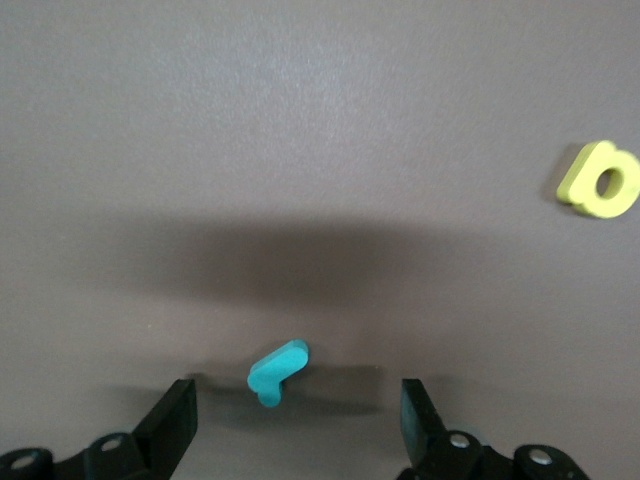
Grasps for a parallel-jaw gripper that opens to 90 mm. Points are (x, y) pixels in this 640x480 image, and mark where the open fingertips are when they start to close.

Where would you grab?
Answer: [[233, 339], [317, 386]]

